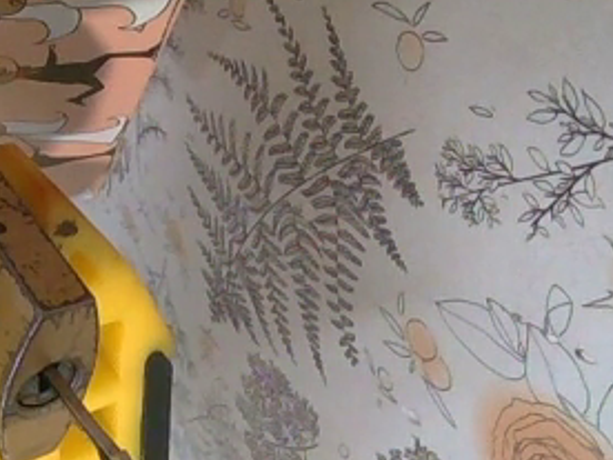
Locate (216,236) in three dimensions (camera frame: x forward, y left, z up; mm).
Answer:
(297, 31, -2)

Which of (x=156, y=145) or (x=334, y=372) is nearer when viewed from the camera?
(x=334, y=372)

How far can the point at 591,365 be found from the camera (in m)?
0.158

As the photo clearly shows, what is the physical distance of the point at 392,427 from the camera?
0.229m

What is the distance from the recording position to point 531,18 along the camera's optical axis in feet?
0.479

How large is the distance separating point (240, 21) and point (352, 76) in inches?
2.05

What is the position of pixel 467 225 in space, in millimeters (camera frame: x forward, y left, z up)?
(176, -31, 1)

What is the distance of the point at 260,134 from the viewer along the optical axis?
244 mm

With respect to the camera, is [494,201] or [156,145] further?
[156,145]

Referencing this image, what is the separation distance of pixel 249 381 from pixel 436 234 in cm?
14.4

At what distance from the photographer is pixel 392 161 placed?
19.3 cm

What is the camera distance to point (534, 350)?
0.171 meters

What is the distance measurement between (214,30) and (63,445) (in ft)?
0.514

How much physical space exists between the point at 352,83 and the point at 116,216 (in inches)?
9.21

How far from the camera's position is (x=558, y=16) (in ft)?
0.463

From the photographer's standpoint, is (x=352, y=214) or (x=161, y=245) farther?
(x=161, y=245)

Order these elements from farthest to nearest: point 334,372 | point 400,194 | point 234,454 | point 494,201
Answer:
point 234,454 → point 334,372 → point 400,194 → point 494,201

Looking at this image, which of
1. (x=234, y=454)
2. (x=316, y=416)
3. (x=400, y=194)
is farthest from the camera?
(x=234, y=454)

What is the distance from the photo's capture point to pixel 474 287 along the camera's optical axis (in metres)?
0.181

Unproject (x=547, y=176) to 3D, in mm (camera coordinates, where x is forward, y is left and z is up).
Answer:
(154, -40, 9)

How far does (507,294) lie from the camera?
173 mm

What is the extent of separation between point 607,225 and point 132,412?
0.263 feet

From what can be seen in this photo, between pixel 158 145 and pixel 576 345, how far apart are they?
199 millimetres
